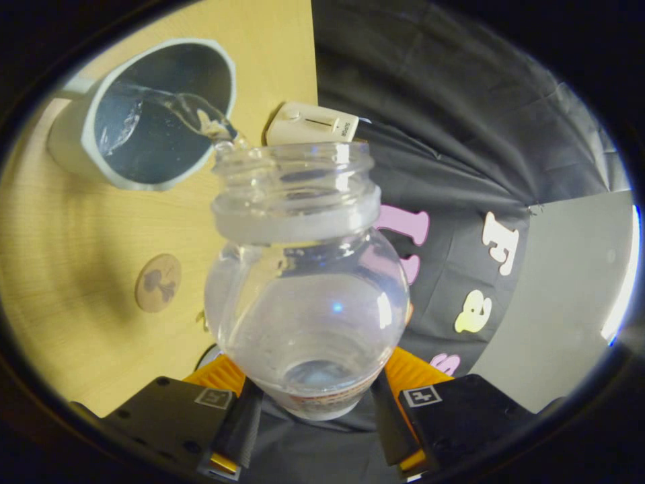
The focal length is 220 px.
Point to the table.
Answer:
(73, 269)

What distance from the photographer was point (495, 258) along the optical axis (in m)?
0.889

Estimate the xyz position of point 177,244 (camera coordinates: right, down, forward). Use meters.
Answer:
(-0.191, 0.002, 0.246)

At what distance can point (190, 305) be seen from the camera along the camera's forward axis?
0.325 metres

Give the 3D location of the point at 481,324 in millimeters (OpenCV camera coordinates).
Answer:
(853, 488, 869)

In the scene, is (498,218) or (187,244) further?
(498,218)

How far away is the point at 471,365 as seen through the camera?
33.87 inches

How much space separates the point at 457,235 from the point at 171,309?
1.069 meters

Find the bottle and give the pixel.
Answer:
[307,295]

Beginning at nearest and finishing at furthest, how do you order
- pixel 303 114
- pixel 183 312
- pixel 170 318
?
pixel 170 318 < pixel 183 312 < pixel 303 114

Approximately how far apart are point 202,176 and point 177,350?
1.123ft

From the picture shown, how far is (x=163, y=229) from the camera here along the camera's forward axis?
0.206 m

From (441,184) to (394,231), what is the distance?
378mm

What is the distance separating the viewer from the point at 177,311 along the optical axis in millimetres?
282

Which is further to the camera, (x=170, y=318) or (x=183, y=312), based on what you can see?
(x=183, y=312)

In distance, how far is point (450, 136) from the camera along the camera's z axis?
0.758 meters

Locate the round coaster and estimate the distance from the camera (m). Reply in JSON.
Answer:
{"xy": [159, 283], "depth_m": 0.221}

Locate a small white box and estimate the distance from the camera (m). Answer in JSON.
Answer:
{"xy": [312, 124], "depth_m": 0.353}

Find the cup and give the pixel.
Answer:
(154, 111)

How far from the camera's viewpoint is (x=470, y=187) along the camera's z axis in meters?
0.905

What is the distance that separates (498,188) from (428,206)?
1.739ft

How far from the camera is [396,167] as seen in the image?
2.978ft
